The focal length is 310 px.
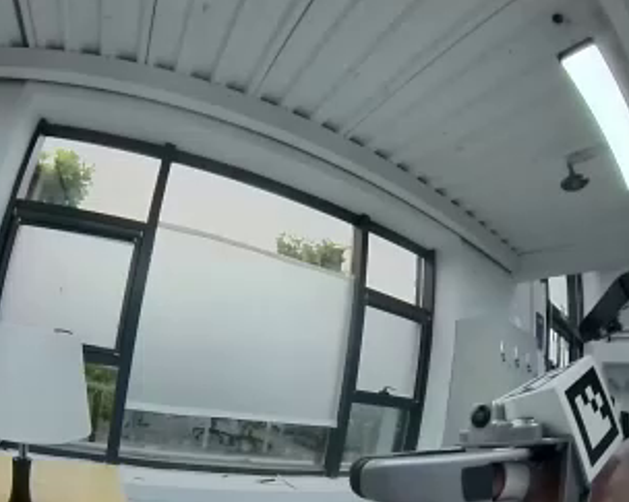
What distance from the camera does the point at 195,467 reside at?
1.529 metres

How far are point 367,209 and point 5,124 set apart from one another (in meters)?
2.695

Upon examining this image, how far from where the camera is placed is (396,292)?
3.043 m

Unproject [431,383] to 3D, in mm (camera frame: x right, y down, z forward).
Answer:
(1135, 1135, 2780)

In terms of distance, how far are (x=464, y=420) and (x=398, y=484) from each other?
9.221ft

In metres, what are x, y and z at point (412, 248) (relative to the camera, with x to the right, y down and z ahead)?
(0.964, -0.043, 3.268)

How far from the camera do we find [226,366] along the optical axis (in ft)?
6.219

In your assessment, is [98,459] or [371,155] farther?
[371,155]

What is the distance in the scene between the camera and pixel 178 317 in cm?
182.2

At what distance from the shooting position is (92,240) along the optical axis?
1657 millimetres

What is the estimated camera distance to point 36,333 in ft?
1.050

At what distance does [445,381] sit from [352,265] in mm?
1315

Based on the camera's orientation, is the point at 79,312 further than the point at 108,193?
No

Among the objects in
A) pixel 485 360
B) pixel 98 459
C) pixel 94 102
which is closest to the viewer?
pixel 98 459

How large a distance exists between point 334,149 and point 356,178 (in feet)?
1.067

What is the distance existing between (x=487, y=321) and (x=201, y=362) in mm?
2349

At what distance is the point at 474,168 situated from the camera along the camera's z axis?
266.7 cm

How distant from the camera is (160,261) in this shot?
1871mm

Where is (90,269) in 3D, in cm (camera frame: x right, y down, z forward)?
(-132.9, 3.3, 159.5)

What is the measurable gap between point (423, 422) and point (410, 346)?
712mm

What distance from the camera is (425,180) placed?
9.529ft

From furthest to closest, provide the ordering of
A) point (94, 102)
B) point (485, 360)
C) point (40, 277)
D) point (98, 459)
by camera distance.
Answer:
point (485, 360), point (94, 102), point (40, 277), point (98, 459)

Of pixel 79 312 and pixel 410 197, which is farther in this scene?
pixel 410 197
